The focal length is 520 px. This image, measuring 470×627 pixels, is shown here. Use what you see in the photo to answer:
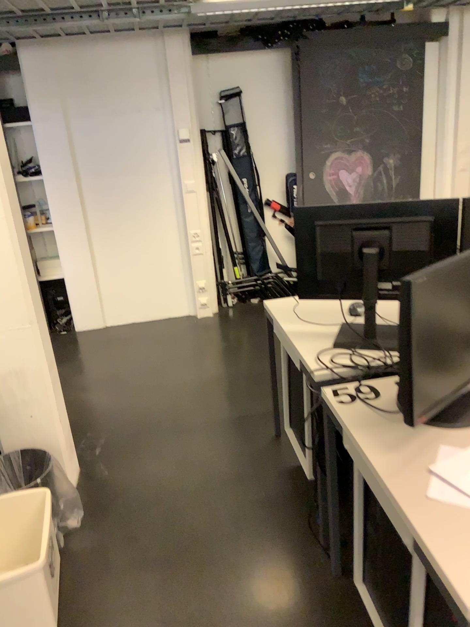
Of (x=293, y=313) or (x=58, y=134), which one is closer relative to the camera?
(x=293, y=313)

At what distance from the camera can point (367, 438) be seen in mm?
1340

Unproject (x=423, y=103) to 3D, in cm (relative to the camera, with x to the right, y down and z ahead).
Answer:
(156, -167, 426)

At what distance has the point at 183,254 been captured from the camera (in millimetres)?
4320

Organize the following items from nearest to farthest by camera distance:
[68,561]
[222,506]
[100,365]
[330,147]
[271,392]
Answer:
1. [68,561]
2. [222,506]
3. [271,392]
4. [100,365]
5. [330,147]

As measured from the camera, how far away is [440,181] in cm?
447

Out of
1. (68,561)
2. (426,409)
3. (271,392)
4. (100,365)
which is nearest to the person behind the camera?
(426,409)

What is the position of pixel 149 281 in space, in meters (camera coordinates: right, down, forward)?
(-0.71, -0.21, 4.35)

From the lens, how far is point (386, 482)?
1.18 m

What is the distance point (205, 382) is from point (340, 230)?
1.73m

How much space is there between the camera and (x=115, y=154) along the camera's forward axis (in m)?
3.98

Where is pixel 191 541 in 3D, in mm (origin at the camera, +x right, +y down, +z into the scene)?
(-168, 917, 2031)

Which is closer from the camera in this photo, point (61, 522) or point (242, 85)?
point (61, 522)

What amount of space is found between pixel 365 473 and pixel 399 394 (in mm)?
237

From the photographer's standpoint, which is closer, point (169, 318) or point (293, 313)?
point (293, 313)

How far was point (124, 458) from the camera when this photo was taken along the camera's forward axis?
102 inches

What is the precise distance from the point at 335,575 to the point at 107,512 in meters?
0.99

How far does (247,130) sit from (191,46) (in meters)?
0.82

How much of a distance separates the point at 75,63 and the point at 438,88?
9.30ft

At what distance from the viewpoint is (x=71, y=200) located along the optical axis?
159 inches

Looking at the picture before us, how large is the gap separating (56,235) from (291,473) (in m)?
2.77

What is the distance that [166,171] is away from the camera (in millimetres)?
4062

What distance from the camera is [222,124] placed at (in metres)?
4.32
